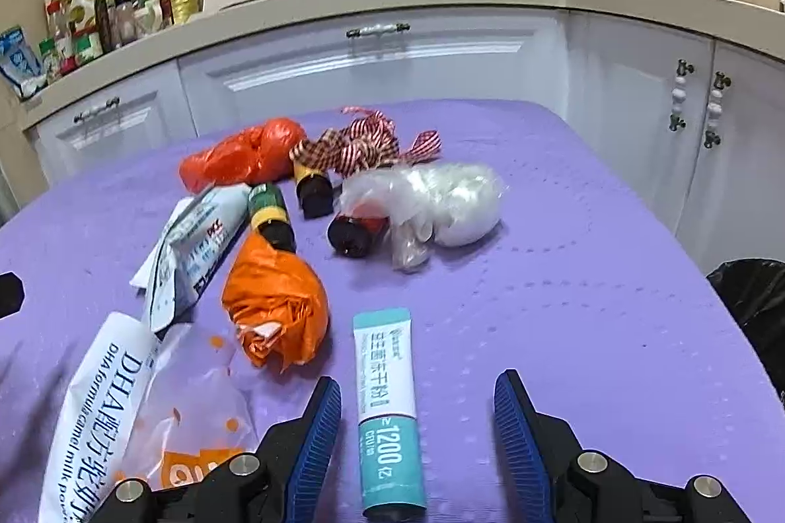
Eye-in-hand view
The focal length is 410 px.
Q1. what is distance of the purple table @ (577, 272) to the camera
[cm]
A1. 18.2 cm

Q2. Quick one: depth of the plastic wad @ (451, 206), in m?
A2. 0.177 m

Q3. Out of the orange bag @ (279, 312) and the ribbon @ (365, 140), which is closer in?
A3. the orange bag

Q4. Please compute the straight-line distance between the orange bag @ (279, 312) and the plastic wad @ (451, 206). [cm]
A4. 8.8 cm

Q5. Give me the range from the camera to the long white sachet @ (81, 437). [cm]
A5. 9.8 cm

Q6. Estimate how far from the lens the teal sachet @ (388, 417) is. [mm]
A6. 120 mm

